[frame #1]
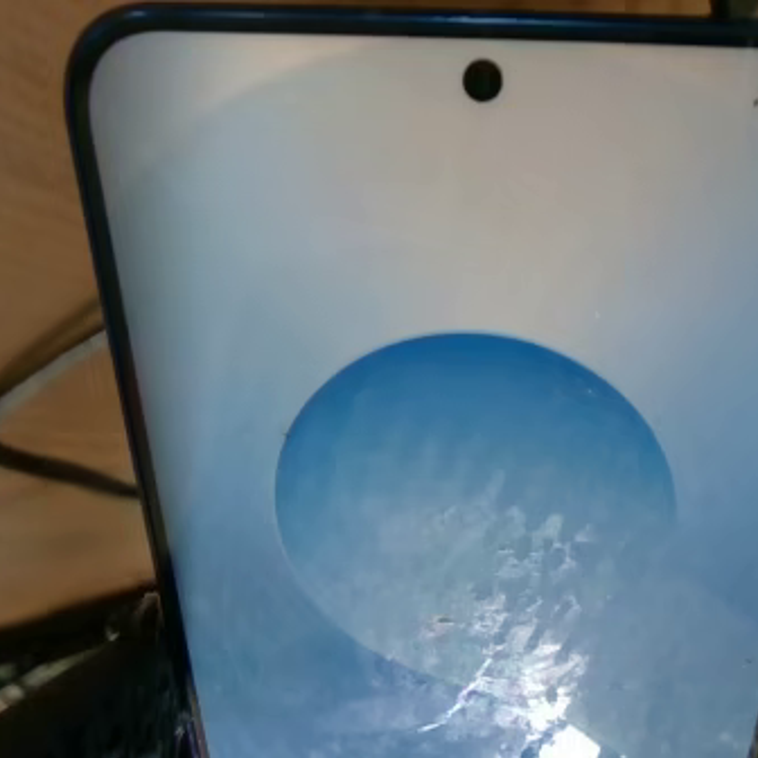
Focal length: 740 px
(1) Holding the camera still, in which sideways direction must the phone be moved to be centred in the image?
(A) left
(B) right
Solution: A
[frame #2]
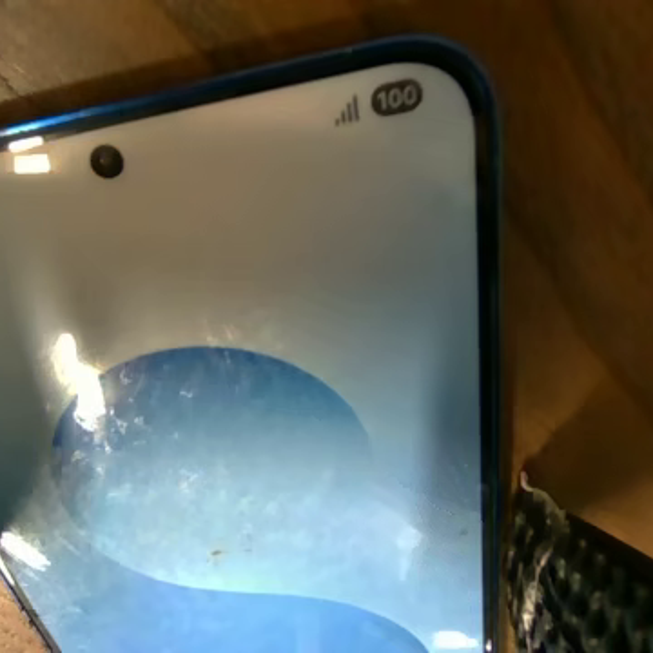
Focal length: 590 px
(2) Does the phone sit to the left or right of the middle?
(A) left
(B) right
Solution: A
